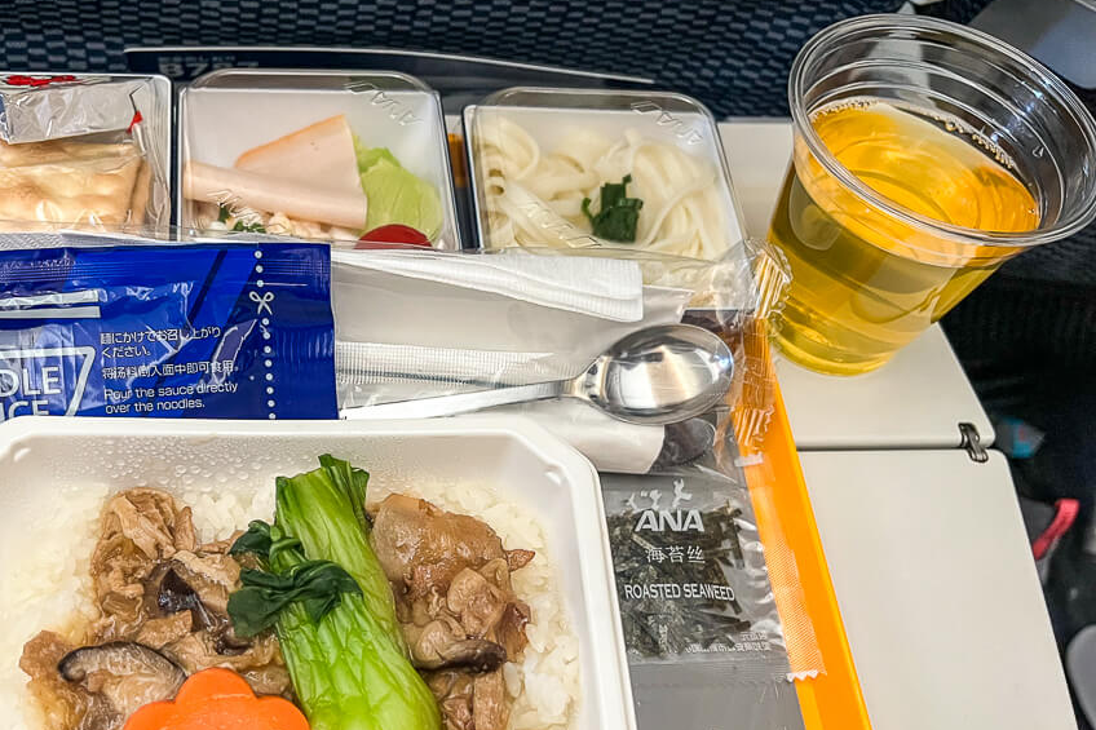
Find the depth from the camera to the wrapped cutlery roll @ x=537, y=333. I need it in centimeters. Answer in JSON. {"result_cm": 36.7}
